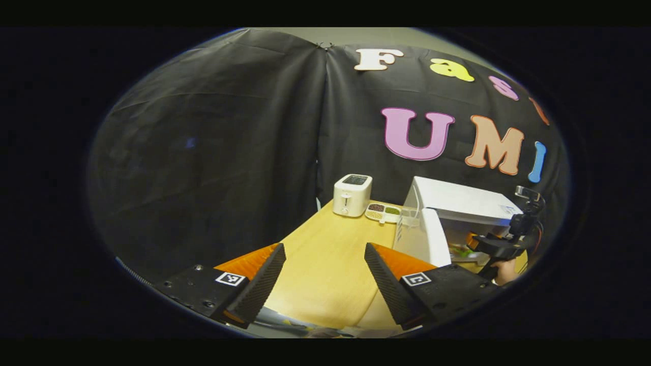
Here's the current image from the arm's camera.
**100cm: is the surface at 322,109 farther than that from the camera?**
Nope.

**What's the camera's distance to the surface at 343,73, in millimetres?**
628mm.

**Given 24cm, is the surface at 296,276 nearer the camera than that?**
Nope.

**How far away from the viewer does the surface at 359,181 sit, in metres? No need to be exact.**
0.69m.

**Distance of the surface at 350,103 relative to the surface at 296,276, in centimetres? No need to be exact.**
80cm.

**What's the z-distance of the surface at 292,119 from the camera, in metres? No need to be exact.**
0.64m.

